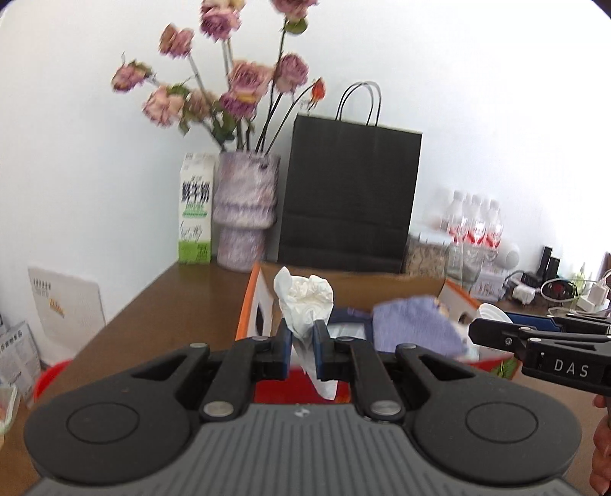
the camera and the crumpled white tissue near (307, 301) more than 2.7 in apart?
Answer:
yep
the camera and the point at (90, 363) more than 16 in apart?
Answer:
nope
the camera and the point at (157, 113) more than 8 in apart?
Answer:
yep
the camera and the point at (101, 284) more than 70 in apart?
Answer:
nope
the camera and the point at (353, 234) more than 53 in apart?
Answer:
nope
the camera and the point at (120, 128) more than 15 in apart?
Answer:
yep
